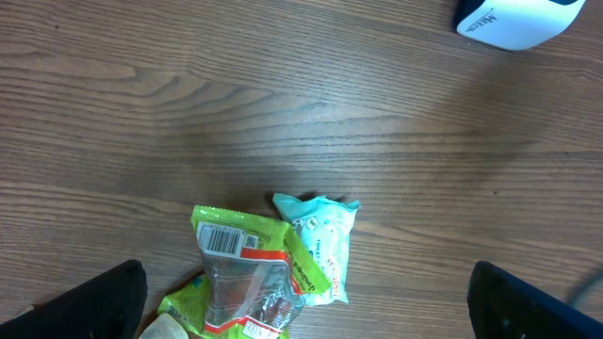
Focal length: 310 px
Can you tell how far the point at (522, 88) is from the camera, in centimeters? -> 34.6 cm
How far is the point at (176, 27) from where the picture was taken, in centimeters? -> 28.9 cm
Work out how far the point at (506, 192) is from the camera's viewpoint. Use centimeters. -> 35.7 cm
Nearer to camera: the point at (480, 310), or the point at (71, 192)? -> the point at (480, 310)
